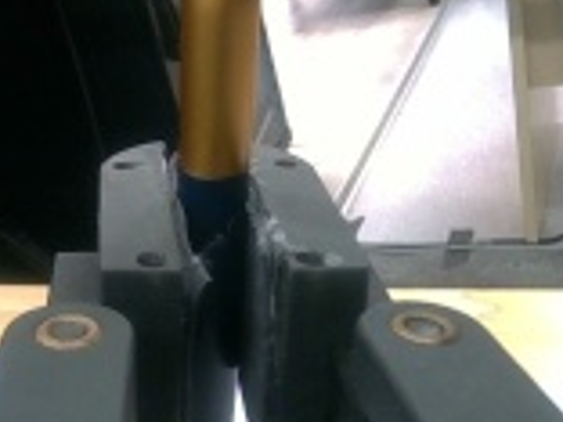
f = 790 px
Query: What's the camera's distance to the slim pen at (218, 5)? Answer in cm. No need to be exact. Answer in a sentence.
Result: The depth at the slim pen at (218, 5) is 9 cm.
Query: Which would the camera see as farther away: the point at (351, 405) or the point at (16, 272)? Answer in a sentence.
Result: Comparing the point at (16, 272) and the point at (351, 405), the more distant object is the point at (16, 272).
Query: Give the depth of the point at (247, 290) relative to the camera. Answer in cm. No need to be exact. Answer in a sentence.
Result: The estimated depth of the point at (247, 290) from the camera is 10 cm.
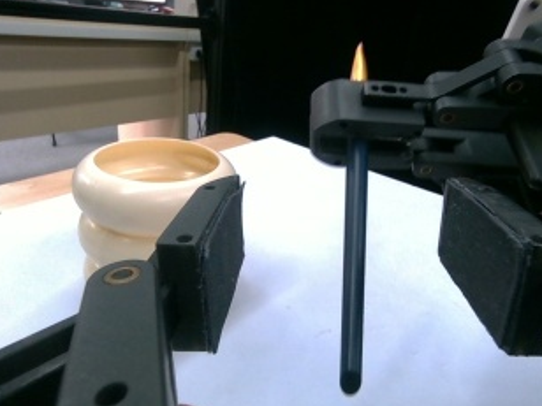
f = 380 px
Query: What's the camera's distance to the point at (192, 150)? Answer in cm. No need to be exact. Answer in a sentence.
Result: The depth at the point at (192, 150) is 29 cm.
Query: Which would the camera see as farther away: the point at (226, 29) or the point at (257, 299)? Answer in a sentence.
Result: Comparing the point at (257, 299) and the point at (226, 29), the more distant object is the point at (226, 29).
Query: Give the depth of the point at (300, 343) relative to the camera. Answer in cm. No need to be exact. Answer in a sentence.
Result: The estimated depth of the point at (300, 343) from the camera is 26 cm.
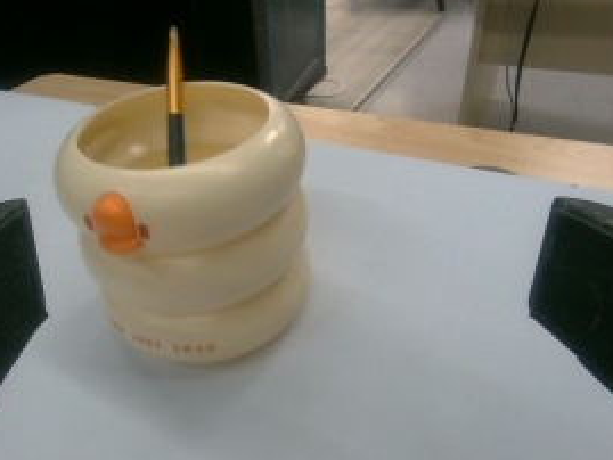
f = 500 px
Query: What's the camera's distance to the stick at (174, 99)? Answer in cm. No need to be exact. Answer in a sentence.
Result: The depth at the stick at (174, 99) is 21 cm.
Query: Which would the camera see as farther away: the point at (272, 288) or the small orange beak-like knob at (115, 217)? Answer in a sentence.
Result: Comparing the small orange beak-like knob at (115, 217) and the point at (272, 288), the more distant object is the point at (272, 288).
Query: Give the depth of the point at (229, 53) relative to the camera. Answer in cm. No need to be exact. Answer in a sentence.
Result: The estimated depth of the point at (229, 53) from the camera is 147 cm.
